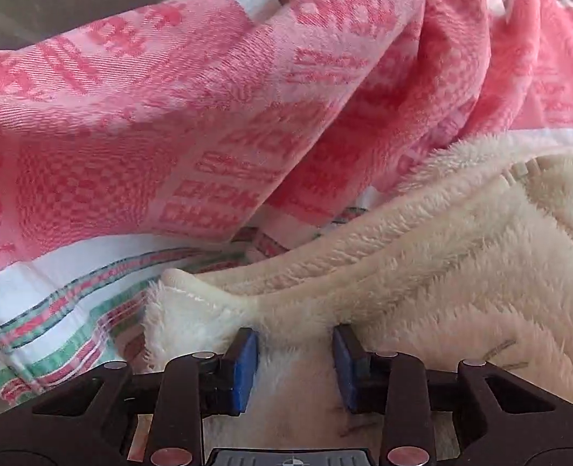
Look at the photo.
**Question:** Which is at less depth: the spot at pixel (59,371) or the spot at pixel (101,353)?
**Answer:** The spot at pixel (59,371).

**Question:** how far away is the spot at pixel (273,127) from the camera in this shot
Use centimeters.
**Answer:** About 12.8 cm.

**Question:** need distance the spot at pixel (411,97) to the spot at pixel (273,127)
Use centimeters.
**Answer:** About 9.0 cm.

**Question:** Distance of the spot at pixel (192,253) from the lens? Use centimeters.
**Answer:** About 19.1 cm.

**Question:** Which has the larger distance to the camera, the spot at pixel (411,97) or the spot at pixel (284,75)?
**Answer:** The spot at pixel (411,97).

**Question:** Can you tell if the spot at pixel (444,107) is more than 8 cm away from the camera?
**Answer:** Yes.

